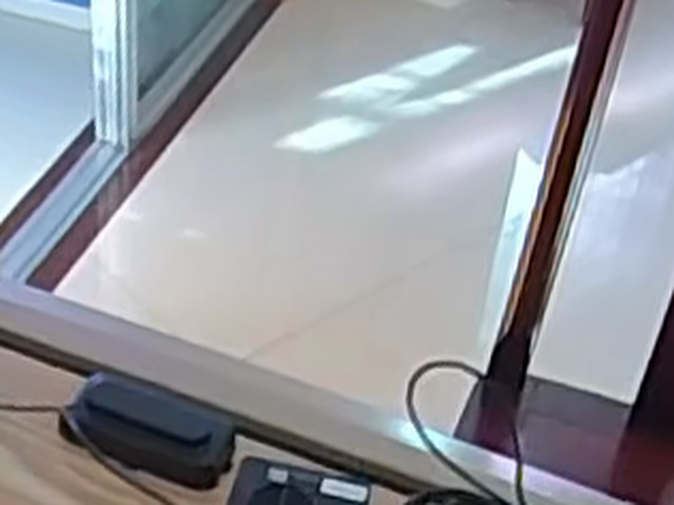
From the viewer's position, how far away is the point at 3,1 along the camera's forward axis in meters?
2.66

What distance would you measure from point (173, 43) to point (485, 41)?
70.8 centimetres

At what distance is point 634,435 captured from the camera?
1.37m

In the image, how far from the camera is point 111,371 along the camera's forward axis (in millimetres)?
870

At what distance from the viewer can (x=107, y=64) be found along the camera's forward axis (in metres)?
2.32

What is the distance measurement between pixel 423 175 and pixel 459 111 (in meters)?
0.17

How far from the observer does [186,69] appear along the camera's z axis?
8.004 feet

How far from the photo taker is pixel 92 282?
2161 mm

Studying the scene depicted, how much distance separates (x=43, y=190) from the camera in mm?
2194

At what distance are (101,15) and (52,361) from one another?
1.48m

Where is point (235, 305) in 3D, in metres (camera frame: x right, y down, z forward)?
(-0.174, 0.091, 2.277)

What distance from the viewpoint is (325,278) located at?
7.744ft

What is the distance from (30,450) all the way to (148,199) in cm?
142.8

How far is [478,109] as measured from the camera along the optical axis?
2.60 metres

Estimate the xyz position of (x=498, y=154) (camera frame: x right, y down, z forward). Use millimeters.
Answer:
(291, -178, 2534)

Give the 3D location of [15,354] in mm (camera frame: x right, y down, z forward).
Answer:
(-213, 68, 872)

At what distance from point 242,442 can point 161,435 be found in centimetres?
5.6
